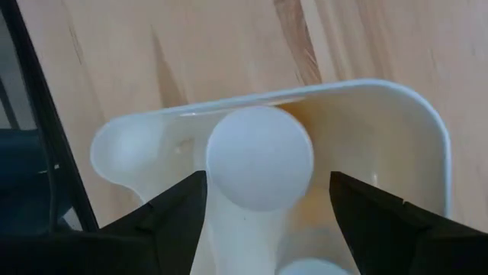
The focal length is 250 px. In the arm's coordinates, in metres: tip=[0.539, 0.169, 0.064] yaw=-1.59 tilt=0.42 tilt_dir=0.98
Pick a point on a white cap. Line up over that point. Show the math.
White cap: pixel (260, 150)
Spot straight below the gripper: (271, 180)
Offset right in the image ≈ -0.001 m
Offset up in the image ≈ 0.016 m
Image right, in the arm's axes = (cos(yaw), sin(yaw)) = (cos(-1.59), sin(-1.59)) = (-0.019, -1.000)
Image up, in the arm's axes = (-sin(yaw), cos(yaw)) = (1.000, -0.019)
Move = offset right · image right + offset up · image up = -0.001 · (-0.019, -1.000) + 0.016 · (1.000, -0.019) = (0.016, 0.001) m
New position = tip + move = (0.539, 0.169) + (0.016, 0.001) = (0.555, 0.170) m
Length of the move = √(0.016² + 0.001²) = 0.016 m
Already lined up (within 0.02 m)? 0.016 < 0.02, so yes
